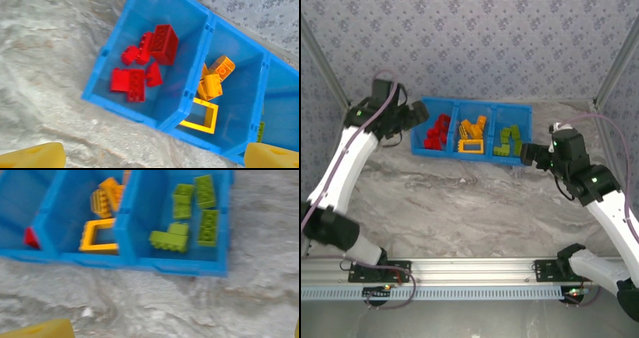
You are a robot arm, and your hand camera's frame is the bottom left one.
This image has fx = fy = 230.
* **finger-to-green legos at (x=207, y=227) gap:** 31.9 centimetres.
